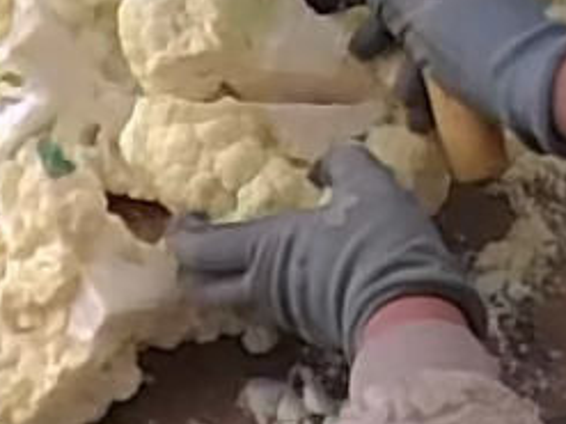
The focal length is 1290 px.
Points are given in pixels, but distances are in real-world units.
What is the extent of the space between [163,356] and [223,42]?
0.168 meters

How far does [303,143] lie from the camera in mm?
647

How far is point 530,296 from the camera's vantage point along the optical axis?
66.8 cm

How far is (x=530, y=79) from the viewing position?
1.879ft

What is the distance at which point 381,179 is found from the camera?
1.922ft

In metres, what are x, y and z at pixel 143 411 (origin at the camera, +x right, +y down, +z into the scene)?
(-0.070, 0.101, 0.669)

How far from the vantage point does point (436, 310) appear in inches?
20.61

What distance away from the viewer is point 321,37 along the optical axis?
669mm

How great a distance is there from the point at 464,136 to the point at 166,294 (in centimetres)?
16.3

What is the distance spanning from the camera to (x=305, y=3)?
67.4cm

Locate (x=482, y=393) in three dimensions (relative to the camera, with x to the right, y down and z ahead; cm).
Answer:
(7.1, 6.5, 45.9)

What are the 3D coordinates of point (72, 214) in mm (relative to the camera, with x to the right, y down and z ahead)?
(-97, 1, 609)

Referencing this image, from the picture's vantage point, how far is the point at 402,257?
549 mm

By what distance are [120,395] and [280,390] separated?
80 mm

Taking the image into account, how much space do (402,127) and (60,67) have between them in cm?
19.2

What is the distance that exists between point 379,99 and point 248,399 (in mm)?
168

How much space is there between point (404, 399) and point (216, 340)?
0.244 meters

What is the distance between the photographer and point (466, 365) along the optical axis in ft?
1.588
